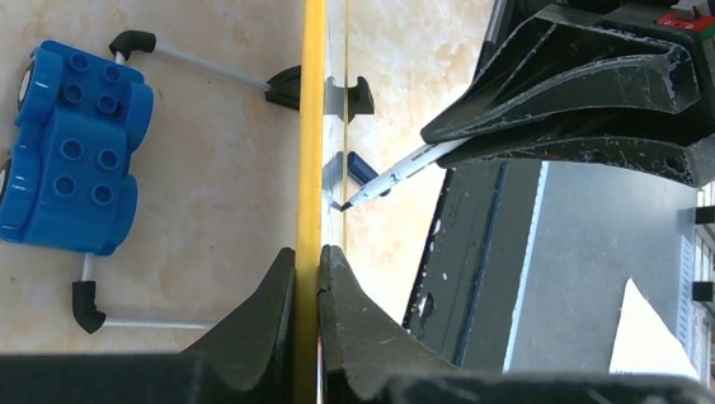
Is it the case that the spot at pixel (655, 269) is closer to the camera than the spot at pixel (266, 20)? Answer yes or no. no
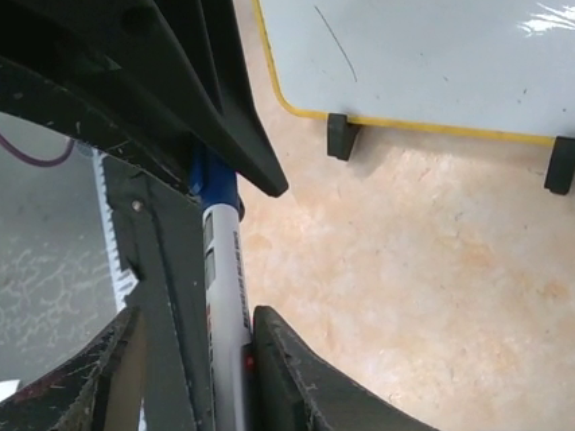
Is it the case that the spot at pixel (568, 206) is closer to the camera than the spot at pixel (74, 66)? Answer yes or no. no
